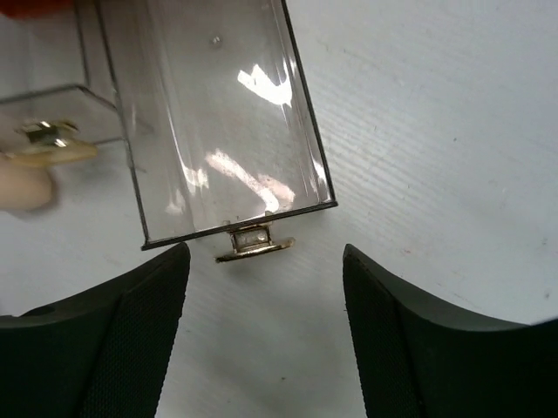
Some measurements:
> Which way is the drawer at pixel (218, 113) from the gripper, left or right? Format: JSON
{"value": "left"}
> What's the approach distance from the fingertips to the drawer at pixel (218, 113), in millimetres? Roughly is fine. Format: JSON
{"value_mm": 91}
